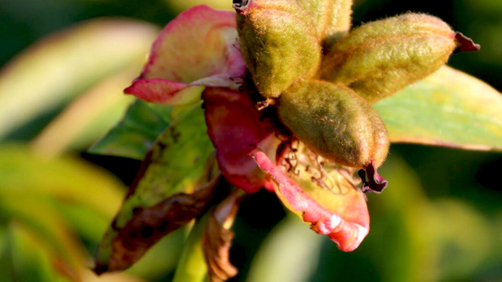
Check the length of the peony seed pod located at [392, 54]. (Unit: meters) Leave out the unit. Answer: 0.029
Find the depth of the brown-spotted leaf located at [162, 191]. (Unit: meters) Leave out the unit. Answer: 0.199
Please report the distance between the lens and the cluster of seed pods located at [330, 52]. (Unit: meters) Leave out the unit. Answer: 0.191
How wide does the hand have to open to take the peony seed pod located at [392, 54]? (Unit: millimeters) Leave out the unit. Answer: 13
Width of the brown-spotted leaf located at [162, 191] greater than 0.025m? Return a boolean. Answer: false
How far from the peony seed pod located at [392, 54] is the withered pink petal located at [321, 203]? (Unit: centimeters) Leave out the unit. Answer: 3.2
